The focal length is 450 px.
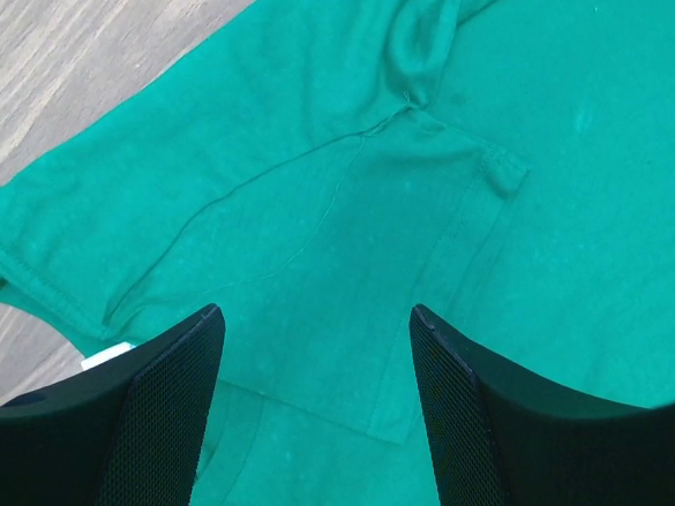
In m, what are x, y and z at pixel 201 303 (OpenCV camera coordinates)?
(-0.073, 0.027, 0.241)

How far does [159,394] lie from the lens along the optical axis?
95 millimetres

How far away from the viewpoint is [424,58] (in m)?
0.239

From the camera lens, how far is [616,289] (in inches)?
9.75

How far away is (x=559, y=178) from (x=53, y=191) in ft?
0.894

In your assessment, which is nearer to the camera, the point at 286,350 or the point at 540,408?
the point at 540,408

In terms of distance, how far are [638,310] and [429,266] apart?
0.120m

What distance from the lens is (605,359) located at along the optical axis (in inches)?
9.77

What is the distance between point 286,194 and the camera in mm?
237

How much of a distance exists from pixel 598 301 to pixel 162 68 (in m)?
0.270

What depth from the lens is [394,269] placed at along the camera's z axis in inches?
9.45

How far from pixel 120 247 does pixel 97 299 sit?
0.031m

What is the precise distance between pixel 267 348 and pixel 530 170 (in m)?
0.172

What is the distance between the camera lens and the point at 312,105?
23.7 centimetres

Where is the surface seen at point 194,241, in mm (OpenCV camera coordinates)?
(-76, -6, 239)

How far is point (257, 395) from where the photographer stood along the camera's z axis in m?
0.245

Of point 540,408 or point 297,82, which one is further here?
point 297,82

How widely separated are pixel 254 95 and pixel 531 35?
0.152m

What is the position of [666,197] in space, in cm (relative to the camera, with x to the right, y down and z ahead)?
(18.0, -3.0, 24.7)

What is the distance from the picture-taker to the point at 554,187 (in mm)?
246
